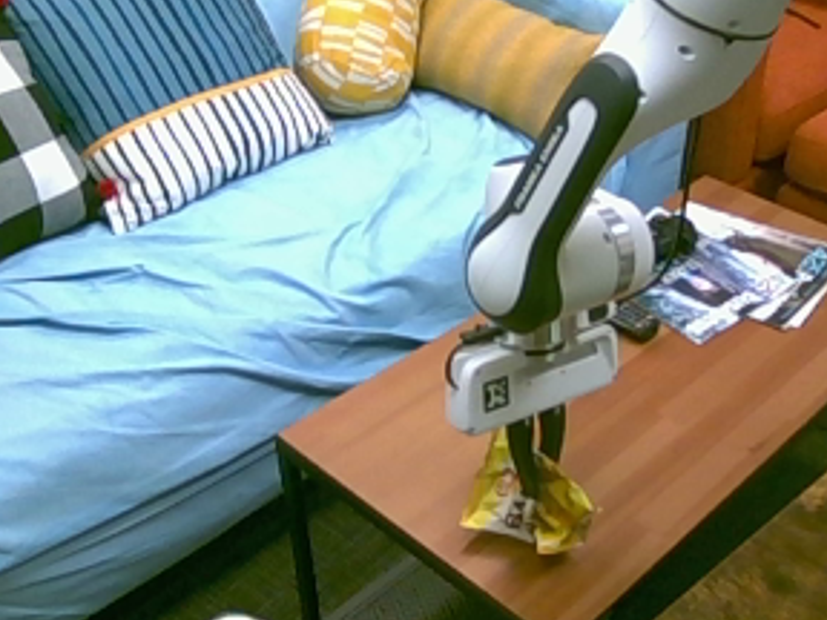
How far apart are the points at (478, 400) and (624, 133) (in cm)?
32.5
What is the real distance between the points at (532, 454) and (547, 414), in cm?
4.3
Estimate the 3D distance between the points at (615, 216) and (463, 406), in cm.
23.0
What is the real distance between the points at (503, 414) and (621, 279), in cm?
19.3
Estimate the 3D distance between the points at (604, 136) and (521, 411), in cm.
34.6
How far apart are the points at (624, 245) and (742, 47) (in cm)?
21.4
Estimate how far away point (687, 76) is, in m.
0.842
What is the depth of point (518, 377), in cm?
110.0
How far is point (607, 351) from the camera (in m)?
1.166
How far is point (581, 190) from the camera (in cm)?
88.0
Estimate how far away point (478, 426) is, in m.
1.076
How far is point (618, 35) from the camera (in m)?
0.862
